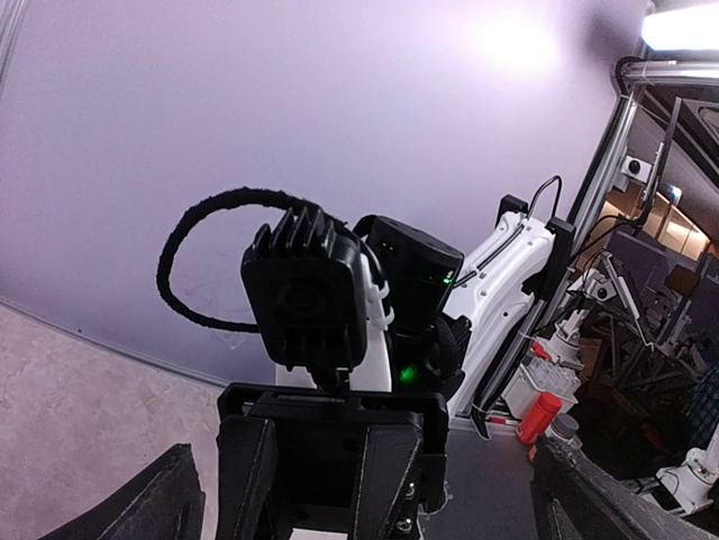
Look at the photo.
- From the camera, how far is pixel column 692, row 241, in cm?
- ~338.7 centimetres.
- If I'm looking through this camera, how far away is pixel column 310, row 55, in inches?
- ~19.2 inches.
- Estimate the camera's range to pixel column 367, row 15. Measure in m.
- ~0.476 metres.
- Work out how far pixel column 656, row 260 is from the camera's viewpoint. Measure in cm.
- ~316.0 centimetres.
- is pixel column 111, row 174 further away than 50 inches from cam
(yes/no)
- No.
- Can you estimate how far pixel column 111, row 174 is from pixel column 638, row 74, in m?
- ~0.860 metres.
